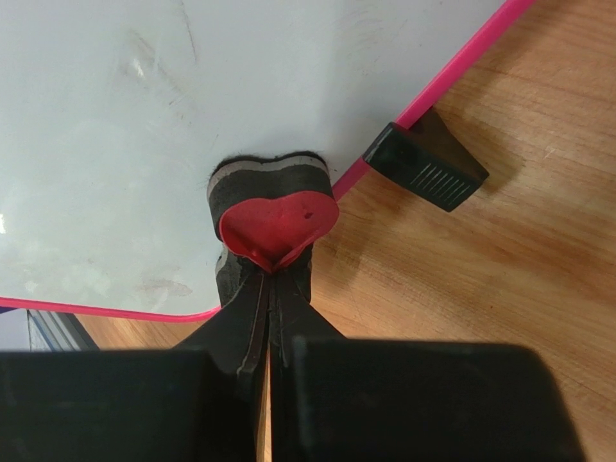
From the camera, how far is the red heart-shaped eraser at (278, 221) in cm? Reply in plain English.
Answer:
Estimated at 12.1 cm.
What is the distance between the camera and the spot at pixel (172, 64) in cm? Reply in plain English.
Answer:
Close to 9.6 cm.
Is the spot at pixel (526, 253) farther from the camera than the spot at pixel (457, 42)?
Answer:
Yes
What's the range from the camera to the spot at pixel (600, 215) in cm? Reply in plain English.
Answer:
Looks like 11.6 cm.
